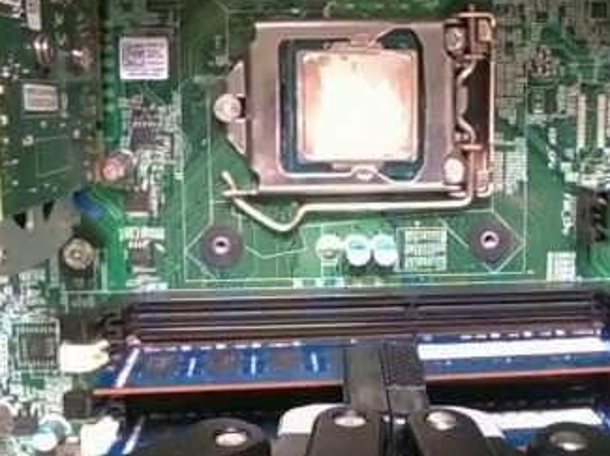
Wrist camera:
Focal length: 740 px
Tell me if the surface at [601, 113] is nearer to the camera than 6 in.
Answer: no
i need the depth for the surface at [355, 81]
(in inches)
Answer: Approximately 7.7 in.
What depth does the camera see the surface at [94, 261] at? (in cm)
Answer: It's roughly 20.7 cm from the lens.
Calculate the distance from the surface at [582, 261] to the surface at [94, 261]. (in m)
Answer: 0.137 m
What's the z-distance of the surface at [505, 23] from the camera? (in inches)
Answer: Maybe 7.9 in.
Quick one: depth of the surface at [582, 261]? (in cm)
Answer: About 21.1 cm from the camera.
